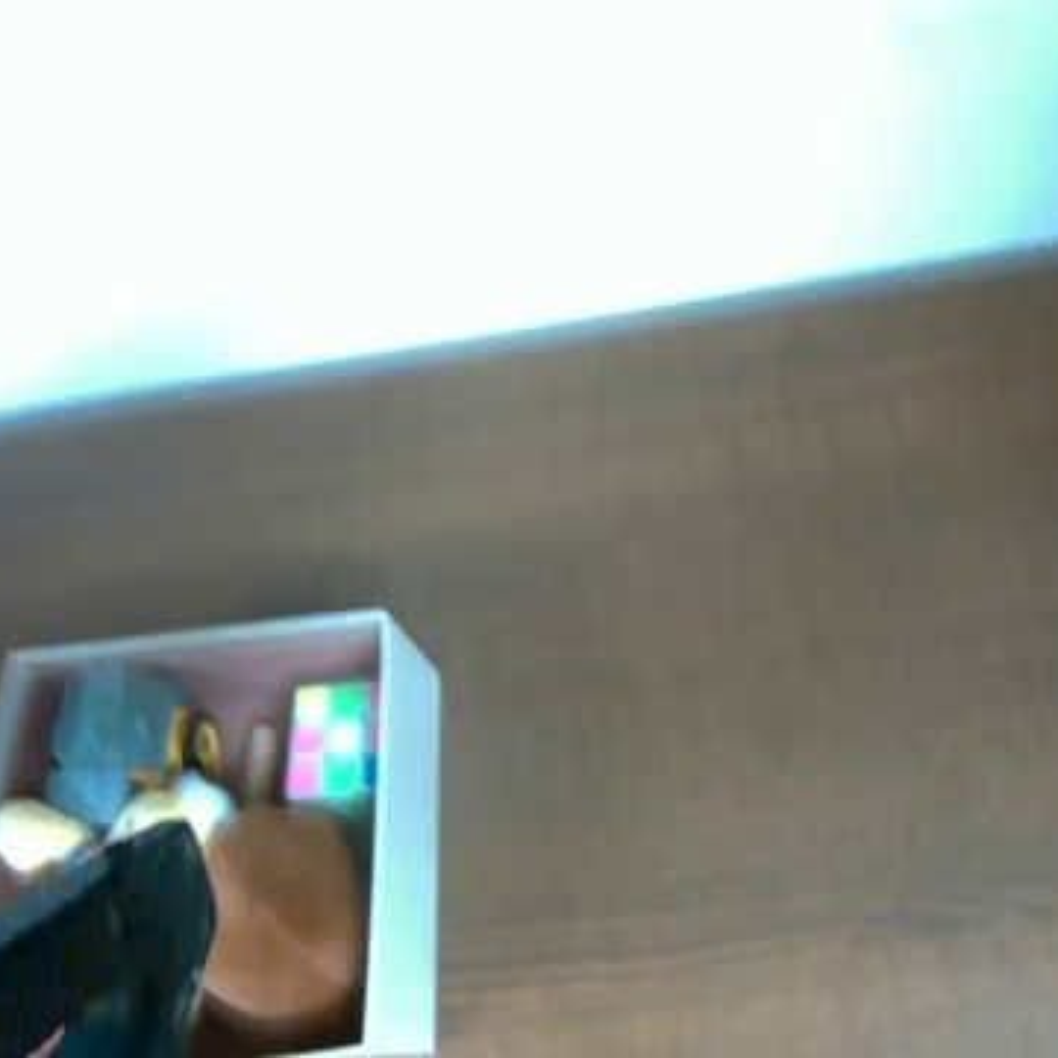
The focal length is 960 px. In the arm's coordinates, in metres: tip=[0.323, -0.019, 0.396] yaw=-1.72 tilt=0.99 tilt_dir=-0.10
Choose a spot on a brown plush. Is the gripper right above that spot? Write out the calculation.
Brown plush: at (280, 983)
Where the gripper would land: below the picture
Offset right in the picture ≈ -0.189 m
Offset up in the picture ≈ 0.026 m
Picture right, in the arm's axes = (cos(yaw), sin(yaw)) = (cos(-1.72), sin(-1.72)) = (-0.149, -0.989)
Picture up, in the arm's axes = (-sin(yaw), cos(yaw)) = (0.989, -0.149)
Move = offset right × picture right + offset up × picture up = -0.189 × (-0.149, -0.989) + 0.026 × (0.989, -0.149) = (0.054, 0.183) m
New position = tip + move = (0.323, -0.019) + (0.054, 0.183) = (0.377, 0.164) m
Distance to move = √(0.054² + 0.183²) = 0.191 m
Lined up (within 0.02 m)? 0.191 ≥ 0.02, so no
